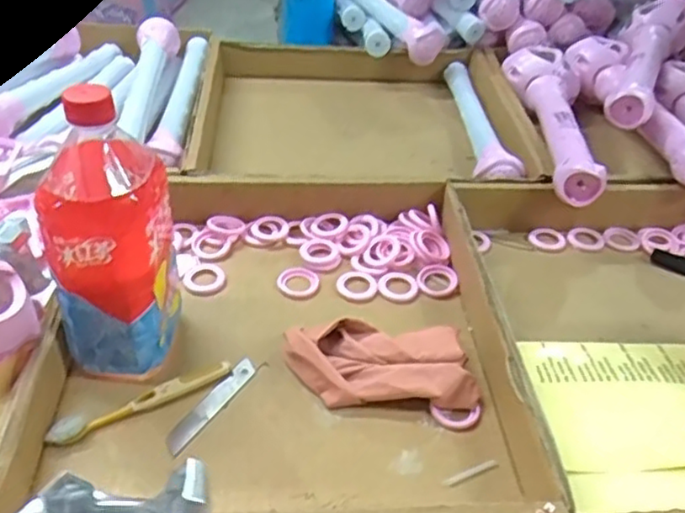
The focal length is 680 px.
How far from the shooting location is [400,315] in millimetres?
607

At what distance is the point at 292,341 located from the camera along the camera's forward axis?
1.762ft

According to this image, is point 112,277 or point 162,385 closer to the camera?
point 112,277

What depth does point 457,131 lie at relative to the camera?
33.68 inches

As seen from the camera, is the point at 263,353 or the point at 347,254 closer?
the point at 263,353

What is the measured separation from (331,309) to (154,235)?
0.19 meters

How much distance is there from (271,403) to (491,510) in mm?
187

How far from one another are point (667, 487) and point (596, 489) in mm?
51

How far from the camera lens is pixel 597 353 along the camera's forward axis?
56.6 centimetres

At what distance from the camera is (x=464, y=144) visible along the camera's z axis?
0.83 m

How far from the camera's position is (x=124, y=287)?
0.47 metres

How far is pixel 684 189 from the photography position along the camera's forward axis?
2.302ft

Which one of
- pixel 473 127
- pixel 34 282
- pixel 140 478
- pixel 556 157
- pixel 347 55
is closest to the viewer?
pixel 140 478

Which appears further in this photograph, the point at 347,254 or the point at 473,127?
the point at 473,127

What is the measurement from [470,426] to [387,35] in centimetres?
57.9

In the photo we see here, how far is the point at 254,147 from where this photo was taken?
859 millimetres

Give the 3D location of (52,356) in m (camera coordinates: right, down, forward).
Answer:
(-0.214, 0.074, 0.498)

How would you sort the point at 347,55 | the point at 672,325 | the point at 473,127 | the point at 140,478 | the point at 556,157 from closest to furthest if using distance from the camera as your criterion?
the point at 140,478 < the point at 672,325 < the point at 556,157 < the point at 473,127 < the point at 347,55

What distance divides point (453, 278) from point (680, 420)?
22.0cm

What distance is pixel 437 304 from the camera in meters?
0.62

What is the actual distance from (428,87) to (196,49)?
12.67 inches

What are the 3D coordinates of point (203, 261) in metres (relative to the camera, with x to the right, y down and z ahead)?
(-0.130, 0.004, 0.631)

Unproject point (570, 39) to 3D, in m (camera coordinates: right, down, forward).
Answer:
(0.329, -0.314, 0.975)
